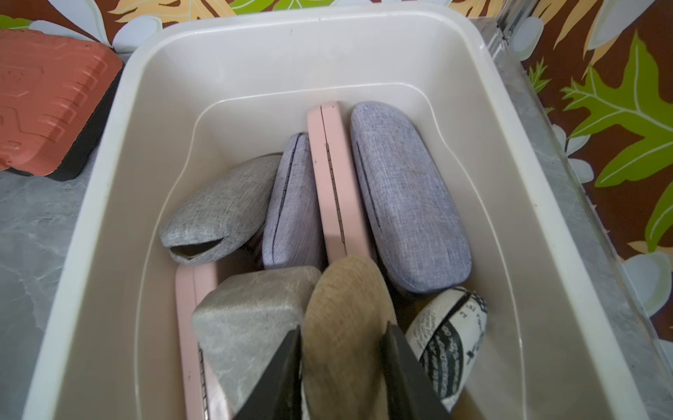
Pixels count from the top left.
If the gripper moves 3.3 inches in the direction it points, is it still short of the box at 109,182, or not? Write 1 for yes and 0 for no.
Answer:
0
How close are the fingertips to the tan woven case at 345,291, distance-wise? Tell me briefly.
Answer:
Estimated at 1.0 inches.
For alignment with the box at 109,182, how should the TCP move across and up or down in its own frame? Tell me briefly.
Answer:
Go 4.6 inches left and 1.8 inches up.
